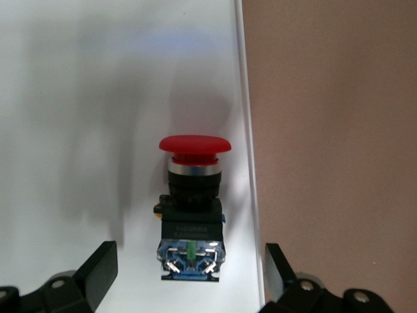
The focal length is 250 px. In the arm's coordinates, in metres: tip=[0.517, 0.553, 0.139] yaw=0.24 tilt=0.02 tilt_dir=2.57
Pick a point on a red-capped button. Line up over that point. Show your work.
Red-capped button: pixel (192, 202)
Going straight down, the gripper lands at: (193, 249)
Gap right in the picture ~ 0.002 m
Gap up in the picture ~ 0.036 m
Picture right, in the arm's axes = (cos(yaw), sin(yaw)) = (cos(0.24), sin(0.24)) = (0.971, 0.238)
Picture up, in the arm's axes = (-sin(yaw), cos(yaw)) = (-0.238, 0.971)
Move = gap right * picture right + gap up * picture up = 0.002 * (0.971, 0.238) + 0.036 * (-0.238, 0.971) = (-0.007, 0.035) m
Goal = tip + move = (0.517, 0.553) + (-0.007, 0.035) = (0.510, 0.588) m
Distance to move = sqrt((-0.007)**2 + 0.035**2) = 0.036 m
Lined up before the move (within 0.02 m)? 0.036 >= 0.02, so no
